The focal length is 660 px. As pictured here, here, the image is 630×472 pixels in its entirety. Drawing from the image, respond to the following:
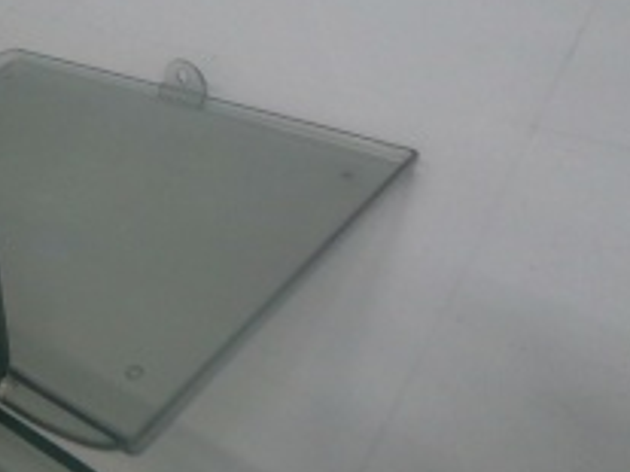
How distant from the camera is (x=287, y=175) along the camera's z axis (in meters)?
0.206

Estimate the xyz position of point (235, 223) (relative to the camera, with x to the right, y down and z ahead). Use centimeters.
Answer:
(-2.4, -0.4, 19.6)

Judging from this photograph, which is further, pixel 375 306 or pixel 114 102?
pixel 114 102

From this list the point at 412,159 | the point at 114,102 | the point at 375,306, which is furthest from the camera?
the point at 114,102

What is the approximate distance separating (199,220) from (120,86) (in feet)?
0.272

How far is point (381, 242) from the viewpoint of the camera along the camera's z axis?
0.607 ft

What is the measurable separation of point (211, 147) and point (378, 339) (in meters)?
0.092

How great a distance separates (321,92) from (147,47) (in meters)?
0.082

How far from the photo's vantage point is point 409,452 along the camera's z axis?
14.7 centimetres

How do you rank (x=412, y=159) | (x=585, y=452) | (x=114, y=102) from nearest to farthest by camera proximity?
1. (x=585, y=452)
2. (x=412, y=159)
3. (x=114, y=102)

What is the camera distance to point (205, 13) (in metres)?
0.274

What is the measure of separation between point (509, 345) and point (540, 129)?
0.076m

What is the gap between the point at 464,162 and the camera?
0.655 feet

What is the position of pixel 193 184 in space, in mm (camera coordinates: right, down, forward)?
(-39, -17, 210)

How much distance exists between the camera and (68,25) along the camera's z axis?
28.5 centimetres

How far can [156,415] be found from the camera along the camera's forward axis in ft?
0.524

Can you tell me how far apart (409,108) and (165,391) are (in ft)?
0.390

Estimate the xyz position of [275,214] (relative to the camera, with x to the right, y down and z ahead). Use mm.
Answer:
(-12, -6, 197)

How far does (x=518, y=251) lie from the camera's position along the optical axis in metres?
0.177

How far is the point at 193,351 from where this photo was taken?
6.71 inches

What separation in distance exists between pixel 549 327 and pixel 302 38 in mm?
146

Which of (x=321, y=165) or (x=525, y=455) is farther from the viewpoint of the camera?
(x=321, y=165)

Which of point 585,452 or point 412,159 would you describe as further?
point 412,159
